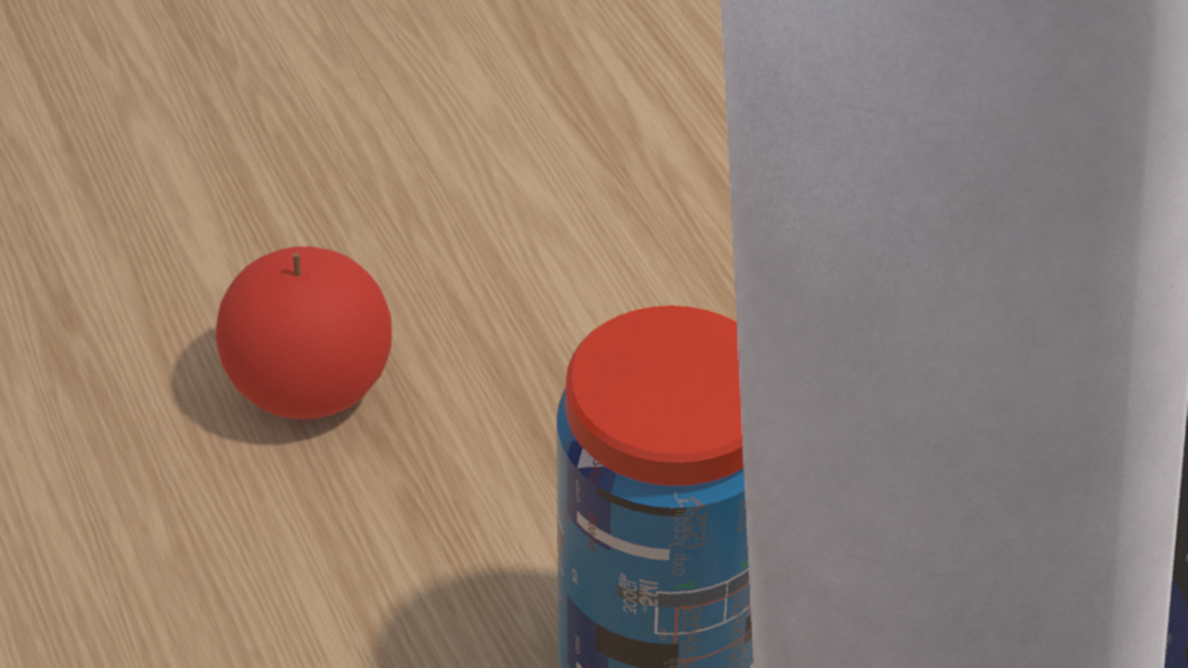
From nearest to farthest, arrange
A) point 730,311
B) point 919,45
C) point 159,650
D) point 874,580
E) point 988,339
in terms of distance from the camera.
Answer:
point 919,45 → point 988,339 → point 874,580 → point 159,650 → point 730,311

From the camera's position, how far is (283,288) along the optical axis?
949 millimetres

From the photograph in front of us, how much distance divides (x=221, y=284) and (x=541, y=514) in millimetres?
186

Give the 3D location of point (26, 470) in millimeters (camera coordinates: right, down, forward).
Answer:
(-222, 54, 966)

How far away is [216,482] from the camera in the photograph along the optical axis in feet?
3.158

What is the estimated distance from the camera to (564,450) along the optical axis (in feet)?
2.616

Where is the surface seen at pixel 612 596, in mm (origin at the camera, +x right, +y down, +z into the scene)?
(6, 87, 821)

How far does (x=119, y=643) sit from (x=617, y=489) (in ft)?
0.751

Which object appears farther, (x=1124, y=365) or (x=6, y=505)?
(x=6, y=505)

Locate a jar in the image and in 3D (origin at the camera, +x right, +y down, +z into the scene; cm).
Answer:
[653, 496], at (1.9, 5.1, 78.1)

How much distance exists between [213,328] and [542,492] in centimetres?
16.3

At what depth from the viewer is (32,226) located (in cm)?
106.4

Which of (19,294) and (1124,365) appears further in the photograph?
(19,294)

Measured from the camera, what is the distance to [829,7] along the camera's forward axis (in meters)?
0.312

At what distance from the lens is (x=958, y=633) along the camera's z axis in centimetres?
36.8

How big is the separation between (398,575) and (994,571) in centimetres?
58.8

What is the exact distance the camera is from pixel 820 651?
0.384 m

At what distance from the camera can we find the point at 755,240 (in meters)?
0.349
